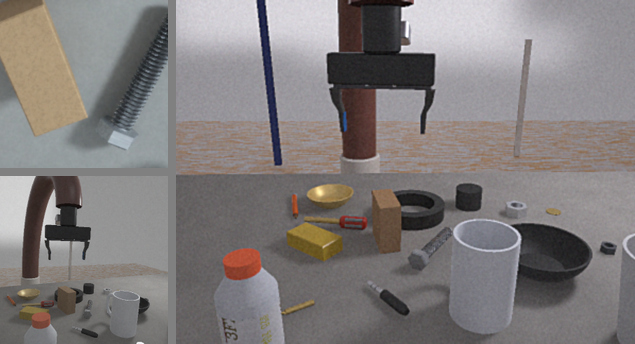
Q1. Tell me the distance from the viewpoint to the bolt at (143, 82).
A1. 280 mm

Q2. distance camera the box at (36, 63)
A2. 211 mm

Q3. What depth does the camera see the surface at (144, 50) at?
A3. 292 mm

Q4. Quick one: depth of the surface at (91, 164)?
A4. 315 mm

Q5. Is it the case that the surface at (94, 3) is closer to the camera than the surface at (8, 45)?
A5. nope

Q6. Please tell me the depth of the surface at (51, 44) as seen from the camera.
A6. 209 mm

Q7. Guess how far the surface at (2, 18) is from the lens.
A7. 209 mm

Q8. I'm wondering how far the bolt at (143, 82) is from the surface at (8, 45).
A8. 106 mm

